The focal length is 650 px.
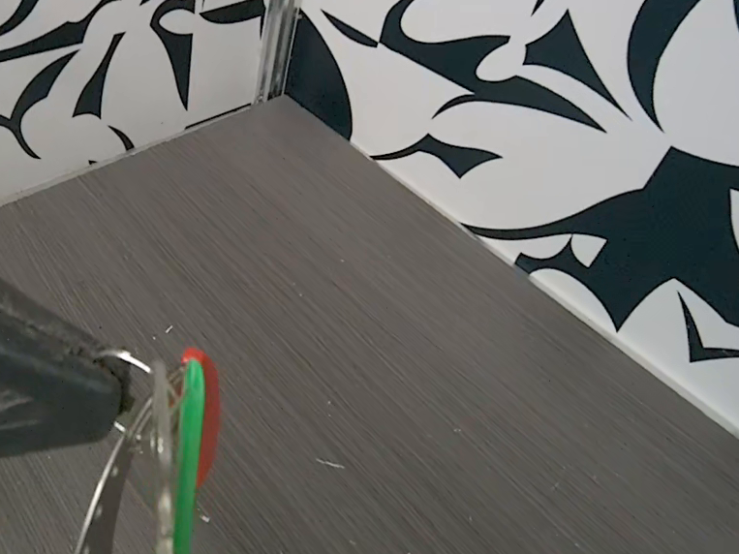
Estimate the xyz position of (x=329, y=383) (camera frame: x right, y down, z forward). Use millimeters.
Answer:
(-43, 92, 627)

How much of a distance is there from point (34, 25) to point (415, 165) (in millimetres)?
500

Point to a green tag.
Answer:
[191, 455]

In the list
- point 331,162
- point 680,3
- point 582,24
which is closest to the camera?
point 680,3

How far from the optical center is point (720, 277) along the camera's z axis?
71.5 centimetres

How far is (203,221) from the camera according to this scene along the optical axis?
28.59 inches

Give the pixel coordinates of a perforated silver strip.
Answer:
[102, 525]

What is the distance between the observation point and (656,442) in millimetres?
693

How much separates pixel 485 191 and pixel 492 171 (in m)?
0.024

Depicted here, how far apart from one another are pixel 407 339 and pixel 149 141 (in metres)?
0.453

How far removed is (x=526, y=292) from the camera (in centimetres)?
78.8

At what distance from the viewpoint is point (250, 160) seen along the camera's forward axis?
2.711 feet

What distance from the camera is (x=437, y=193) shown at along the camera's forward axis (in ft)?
2.879

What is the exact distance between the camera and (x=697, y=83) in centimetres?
66.2

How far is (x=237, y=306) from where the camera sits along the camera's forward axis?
0.656 meters

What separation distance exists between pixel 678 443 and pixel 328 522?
34.0cm

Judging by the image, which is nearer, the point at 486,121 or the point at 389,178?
the point at 486,121

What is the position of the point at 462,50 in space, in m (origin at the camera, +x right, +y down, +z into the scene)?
(0.095, -0.241, 0.785)
